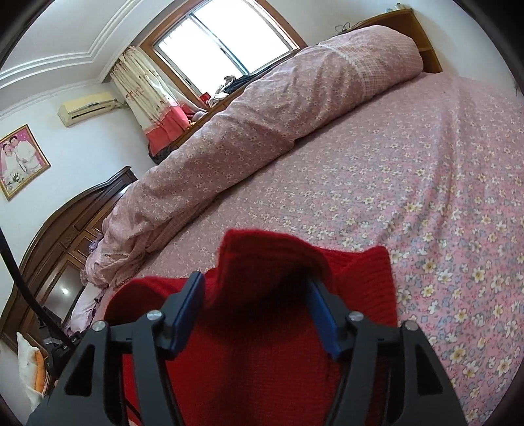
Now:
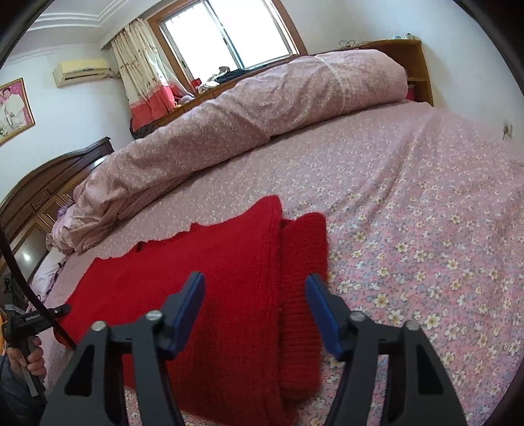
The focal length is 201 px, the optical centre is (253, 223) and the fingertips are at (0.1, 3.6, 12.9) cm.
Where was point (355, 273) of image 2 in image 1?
[429, 321]
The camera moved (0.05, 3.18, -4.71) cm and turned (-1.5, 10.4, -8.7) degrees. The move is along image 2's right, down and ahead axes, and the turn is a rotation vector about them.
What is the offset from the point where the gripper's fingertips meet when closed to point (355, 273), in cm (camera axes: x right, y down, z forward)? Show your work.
Match in image 1: (429, 321)
Lens distortion: too large to triangulate
Depth by eye ~ 13.9 cm
Right of the camera ~ 8.1 cm
Down from the camera ~ 3.9 cm
Offset = (right, down, depth) - fingertips = (8.1, 3.9, 13.9) - (0.1, 3.6, 12.9) = (8.0, 0.3, 1.0) cm
Between the fingers? no
